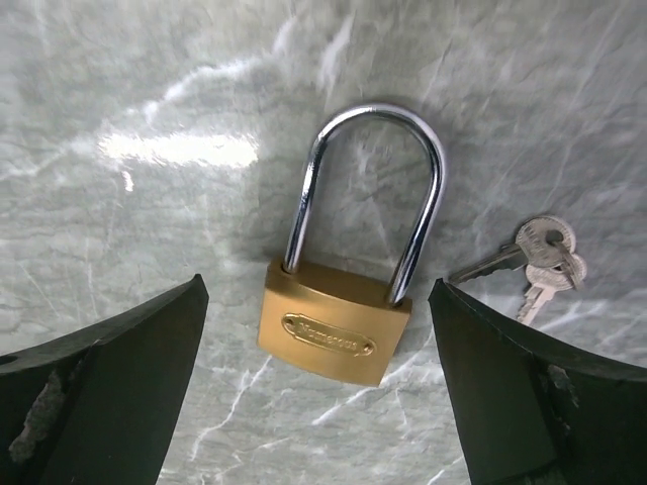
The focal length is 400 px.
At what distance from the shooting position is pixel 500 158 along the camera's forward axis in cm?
12.6

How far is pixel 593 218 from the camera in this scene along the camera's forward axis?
0.433 ft

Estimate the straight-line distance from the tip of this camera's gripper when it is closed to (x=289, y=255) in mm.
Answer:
17

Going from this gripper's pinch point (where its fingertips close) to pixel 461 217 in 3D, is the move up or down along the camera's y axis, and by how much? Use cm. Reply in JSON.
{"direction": "up", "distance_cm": 2.6}

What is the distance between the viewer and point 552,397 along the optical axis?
2.63 inches

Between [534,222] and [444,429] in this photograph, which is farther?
[444,429]

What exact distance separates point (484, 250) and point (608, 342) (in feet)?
0.222

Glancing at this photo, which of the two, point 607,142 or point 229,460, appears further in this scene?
point 229,460

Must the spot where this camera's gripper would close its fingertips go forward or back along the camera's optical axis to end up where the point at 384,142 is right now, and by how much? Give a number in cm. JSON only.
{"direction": "back", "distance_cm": 2.0}

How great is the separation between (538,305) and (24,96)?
20.6cm

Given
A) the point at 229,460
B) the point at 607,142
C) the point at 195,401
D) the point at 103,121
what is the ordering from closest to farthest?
the point at 607,142, the point at 103,121, the point at 195,401, the point at 229,460

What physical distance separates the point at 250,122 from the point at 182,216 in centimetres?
5.1

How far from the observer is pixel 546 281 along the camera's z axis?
0.147 m

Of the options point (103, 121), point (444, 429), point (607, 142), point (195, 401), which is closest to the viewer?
point (607, 142)

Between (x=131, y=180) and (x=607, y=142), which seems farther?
(x=131, y=180)

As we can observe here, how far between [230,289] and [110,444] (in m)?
0.092

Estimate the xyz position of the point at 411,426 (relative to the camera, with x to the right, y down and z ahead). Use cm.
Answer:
(4.2, 9.7, 20.6)

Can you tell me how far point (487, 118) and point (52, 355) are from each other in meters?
0.127

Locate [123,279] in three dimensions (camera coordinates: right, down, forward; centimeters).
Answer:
(-9.5, 1.8, 18.2)

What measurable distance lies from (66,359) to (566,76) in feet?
0.461

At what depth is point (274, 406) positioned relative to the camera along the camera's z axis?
0.707ft

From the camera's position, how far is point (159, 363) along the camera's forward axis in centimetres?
10.9

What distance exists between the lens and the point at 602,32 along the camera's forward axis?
0.105 m

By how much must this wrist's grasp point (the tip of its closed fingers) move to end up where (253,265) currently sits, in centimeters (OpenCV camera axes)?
(-2.7, -0.8, 1.6)

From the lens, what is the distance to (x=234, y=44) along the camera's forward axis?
0.121m

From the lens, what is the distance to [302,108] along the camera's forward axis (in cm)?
12.8

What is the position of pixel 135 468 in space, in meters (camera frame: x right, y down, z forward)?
(-0.048, 0.056, 0.097)
